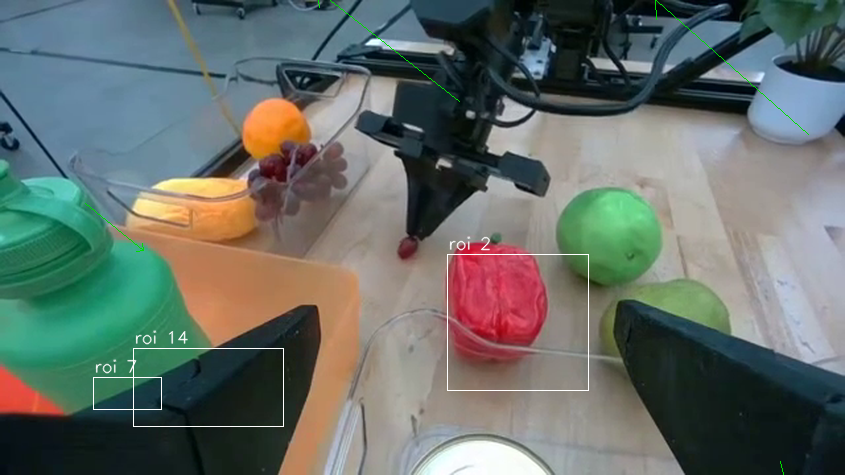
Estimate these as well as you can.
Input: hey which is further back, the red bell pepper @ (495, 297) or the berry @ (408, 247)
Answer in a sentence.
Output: Seen from the camera, of the red bell pepper @ (495, 297) and the berry @ (408, 247) the further one is the berry.
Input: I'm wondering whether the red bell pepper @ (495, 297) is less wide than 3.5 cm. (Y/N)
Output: N
